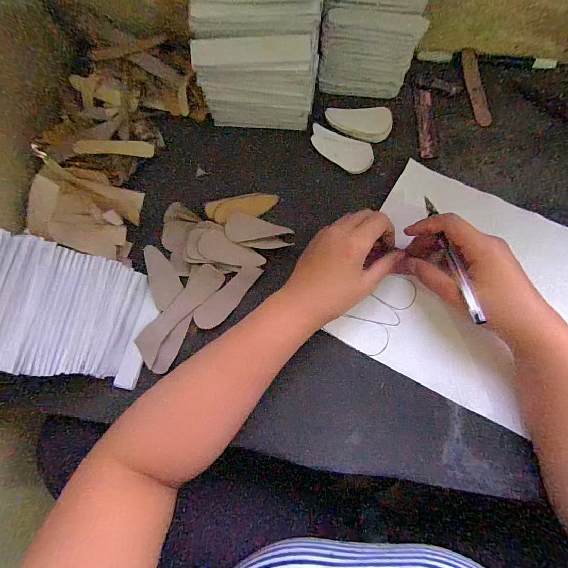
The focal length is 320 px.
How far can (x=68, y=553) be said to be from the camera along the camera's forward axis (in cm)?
20.7

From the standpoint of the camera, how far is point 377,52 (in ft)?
1.06

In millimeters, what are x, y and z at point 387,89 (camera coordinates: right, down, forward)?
(114, -213, 354)

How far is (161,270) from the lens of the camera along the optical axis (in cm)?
33.8

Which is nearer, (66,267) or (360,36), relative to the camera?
(66,267)

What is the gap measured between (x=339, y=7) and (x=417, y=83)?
122mm

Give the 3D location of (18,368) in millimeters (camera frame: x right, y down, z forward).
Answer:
(-209, 67, 254)

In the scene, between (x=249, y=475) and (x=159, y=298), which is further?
(x=159, y=298)

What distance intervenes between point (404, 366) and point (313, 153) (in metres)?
0.24

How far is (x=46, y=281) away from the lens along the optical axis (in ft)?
0.88

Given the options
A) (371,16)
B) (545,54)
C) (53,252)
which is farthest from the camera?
(545,54)

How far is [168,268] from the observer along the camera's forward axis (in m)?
0.34

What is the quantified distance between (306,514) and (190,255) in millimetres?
278

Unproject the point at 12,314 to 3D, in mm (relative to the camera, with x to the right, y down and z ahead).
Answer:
(-211, 23, 251)

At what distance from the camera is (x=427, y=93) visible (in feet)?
1.19

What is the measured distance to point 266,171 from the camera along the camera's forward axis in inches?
14.24

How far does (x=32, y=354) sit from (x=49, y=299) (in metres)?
0.05

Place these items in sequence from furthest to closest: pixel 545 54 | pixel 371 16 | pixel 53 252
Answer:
pixel 545 54 > pixel 371 16 > pixel 53 252

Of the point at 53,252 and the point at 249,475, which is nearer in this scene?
the point at 53,252

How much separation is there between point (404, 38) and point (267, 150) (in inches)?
6.59

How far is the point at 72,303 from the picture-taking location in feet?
0.94

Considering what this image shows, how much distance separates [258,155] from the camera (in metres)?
0.36

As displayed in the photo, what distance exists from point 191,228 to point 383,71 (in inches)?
10.24
